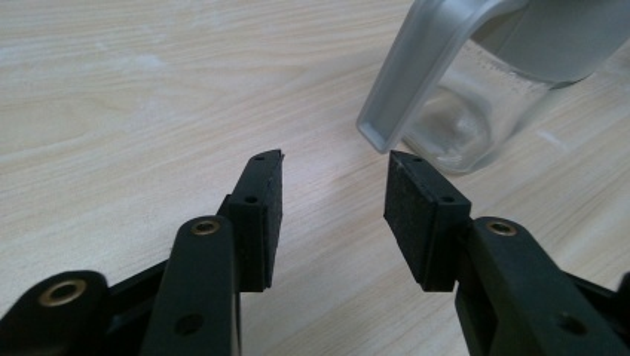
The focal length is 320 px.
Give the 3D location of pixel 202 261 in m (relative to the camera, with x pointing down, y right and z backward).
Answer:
(0.016, -0.022, -0.063)

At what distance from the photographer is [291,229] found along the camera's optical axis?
14.5cm

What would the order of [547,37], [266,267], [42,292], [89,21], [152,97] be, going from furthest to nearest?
[89,21]
[152,97]
[547,37]
[266,267]
[42,292]

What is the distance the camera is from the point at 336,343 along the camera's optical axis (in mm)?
122

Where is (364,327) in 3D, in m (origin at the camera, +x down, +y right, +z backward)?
(0.059, 0.020, -0.127)

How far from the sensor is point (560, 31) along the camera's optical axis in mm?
111

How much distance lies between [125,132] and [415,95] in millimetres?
135

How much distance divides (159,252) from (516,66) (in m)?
0.16

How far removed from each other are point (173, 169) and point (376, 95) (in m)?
0.10

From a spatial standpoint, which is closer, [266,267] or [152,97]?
[266,267]

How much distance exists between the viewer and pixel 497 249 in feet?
0.22

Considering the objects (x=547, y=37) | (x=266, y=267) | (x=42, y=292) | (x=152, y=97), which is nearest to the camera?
(x=42, y=292)

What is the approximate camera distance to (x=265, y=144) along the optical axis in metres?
0.17

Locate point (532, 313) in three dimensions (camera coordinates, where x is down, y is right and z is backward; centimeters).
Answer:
(2.2, 3.5, -5.1)

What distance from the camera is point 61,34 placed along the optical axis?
18.5 centimetres

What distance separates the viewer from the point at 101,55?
182mm

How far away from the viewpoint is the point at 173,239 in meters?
0.13

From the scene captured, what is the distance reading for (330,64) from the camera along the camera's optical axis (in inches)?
8.57

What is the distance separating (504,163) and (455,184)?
4.3cm

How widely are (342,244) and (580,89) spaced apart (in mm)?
260

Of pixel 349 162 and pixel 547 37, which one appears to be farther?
pixel 349 162

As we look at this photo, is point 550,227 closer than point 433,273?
No
